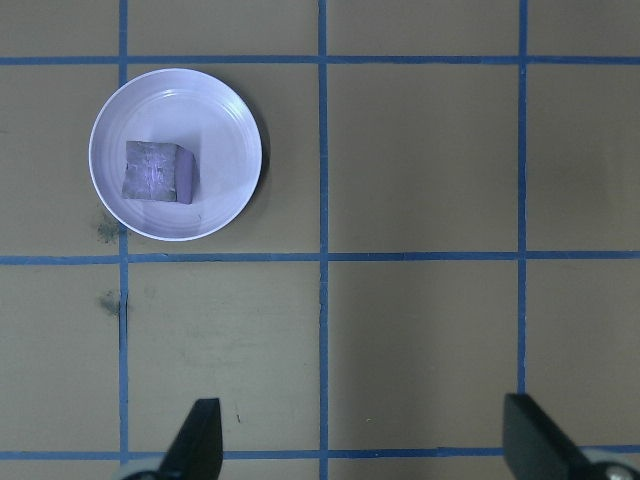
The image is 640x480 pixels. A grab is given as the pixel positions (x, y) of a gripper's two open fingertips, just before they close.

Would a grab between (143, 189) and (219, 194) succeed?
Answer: No

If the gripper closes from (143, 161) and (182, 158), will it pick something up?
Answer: No

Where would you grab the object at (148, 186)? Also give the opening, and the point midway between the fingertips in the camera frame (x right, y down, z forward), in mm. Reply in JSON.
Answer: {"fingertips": [[123, 167], [199, 181]], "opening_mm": 88, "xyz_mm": [-186, -71, 523]}

